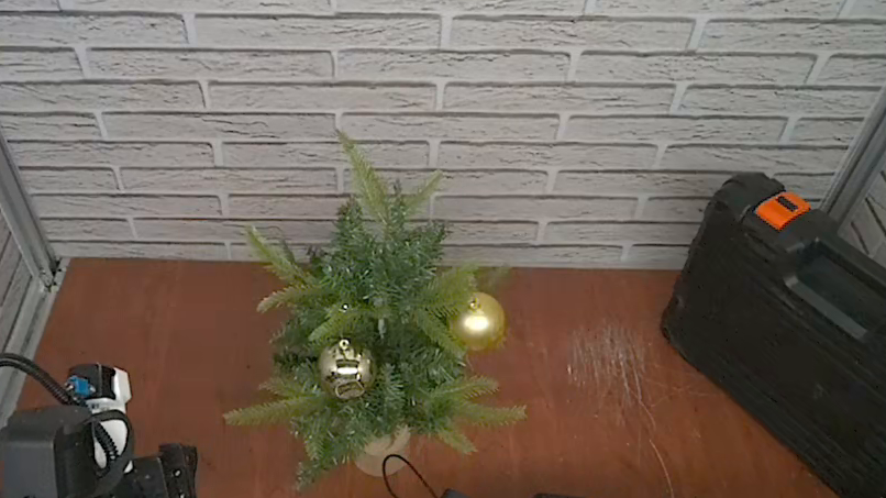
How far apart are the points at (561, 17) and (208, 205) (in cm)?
55.8
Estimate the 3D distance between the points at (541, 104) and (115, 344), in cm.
67.8
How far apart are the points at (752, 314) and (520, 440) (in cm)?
31.8
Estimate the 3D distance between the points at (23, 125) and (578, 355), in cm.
83.0
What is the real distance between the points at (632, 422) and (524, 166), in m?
0.388
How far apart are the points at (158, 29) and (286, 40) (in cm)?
15.5
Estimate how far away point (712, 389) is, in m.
1.086
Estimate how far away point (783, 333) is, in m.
0.920
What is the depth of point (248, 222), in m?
1.210
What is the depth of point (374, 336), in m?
0.840
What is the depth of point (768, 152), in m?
1.117
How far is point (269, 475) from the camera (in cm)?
100.4
